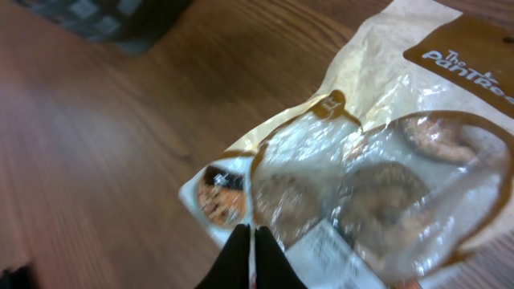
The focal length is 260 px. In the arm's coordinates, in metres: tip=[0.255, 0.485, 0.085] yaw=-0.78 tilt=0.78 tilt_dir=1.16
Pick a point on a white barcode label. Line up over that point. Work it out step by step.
White barcode label: at (322, 249)
Going straight down, the gripper lands at: (290, 232)
Offset right in the picture ≈ 0.018 m
Offset up in the picture ≈ -0.009 m
Picture right, in the arm's axes = (cos(yaw), sin(yaw)) = (cos(-0.78), sin(-0.78)) = (0.711, -0.703)
Picture up, in the arm's axes = (-sin(yaw), cos(yaw)) = (0.703, 0.711)
Move = offset right × picture right + offset up × picture up = 0.018 × (0.711, -0.703) + (-0.009) × (0.703, 0.711) = (0.006, -0.019) m
New position = tip + move = (0.255, 0.485) + (0.006, -0.019) = (0.261, 0.466) m
Distance to move = √(0.006² + (-0.019)²) = 0.01992 m
Lined up already (within 0.02 m)? 0.01992 < 0.02, so yes
